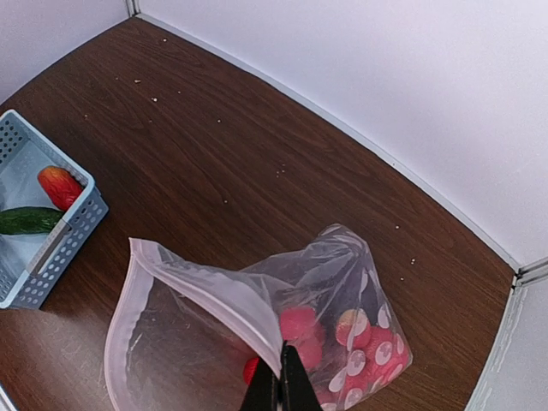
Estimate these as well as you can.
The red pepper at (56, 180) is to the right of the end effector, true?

no

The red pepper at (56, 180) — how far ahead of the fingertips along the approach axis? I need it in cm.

25.6

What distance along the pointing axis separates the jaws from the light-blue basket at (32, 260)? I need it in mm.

139

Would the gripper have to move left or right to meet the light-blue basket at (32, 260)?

left

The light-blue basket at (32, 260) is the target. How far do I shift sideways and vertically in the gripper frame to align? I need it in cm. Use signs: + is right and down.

[-28.9, 7.4]

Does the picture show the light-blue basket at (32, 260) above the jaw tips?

yes

